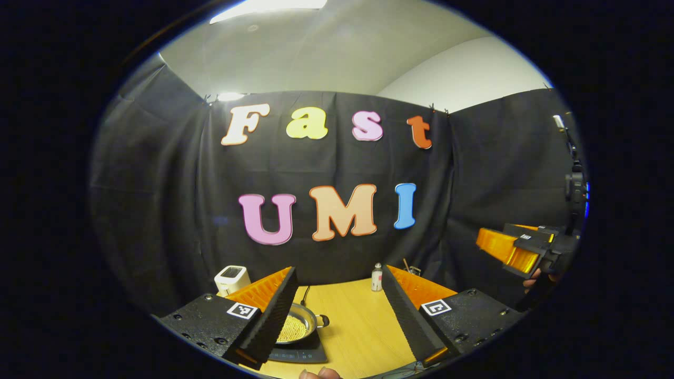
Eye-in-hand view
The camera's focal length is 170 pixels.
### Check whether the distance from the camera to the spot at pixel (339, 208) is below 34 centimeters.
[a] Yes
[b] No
b

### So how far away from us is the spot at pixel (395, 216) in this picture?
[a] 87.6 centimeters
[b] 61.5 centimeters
a

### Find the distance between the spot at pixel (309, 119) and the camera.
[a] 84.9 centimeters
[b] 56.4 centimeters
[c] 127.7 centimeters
a

